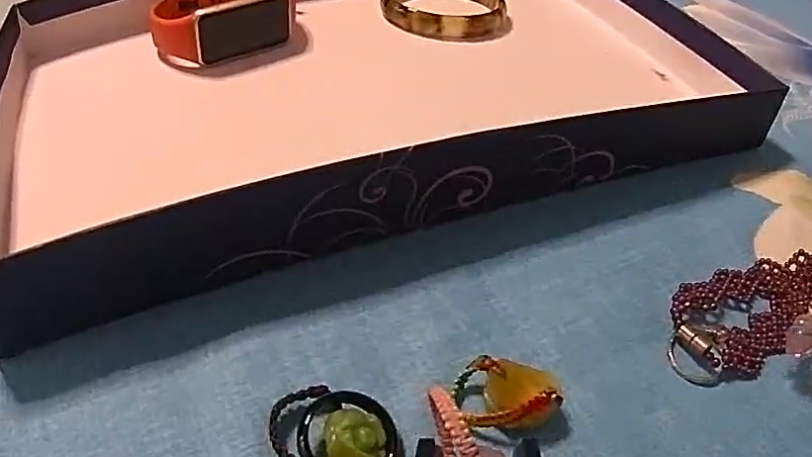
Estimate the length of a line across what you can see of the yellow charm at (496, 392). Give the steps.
Physical span ≈ 2.6 cm
Endpoints: (453, 388), (563, 400)
Span in pixels = √((563 - 453)² + (400 - 388)²) = 111 px
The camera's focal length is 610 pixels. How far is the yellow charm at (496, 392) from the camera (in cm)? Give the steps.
Distance = focal length × physical span / span in pixels = 610 × 2.6 / 111 = 14.3 cm
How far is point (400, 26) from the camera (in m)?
0.258
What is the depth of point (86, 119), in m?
0.191
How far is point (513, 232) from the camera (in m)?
0.182
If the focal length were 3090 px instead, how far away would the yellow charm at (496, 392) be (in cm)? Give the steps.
Distance = focal length × physical span / span in pixels = 3090 × 2.6 / 111 = 72.4 cm
